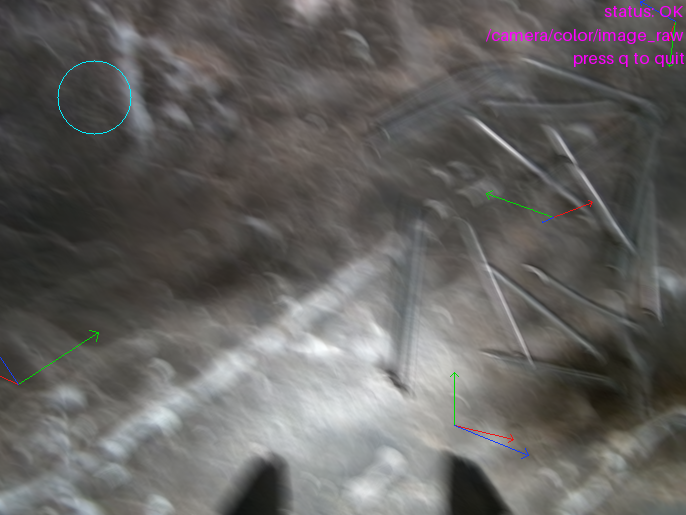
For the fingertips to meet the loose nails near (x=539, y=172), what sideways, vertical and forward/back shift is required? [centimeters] 7.9 cm right, then 3.7 cm up, then 11.7 cm forward
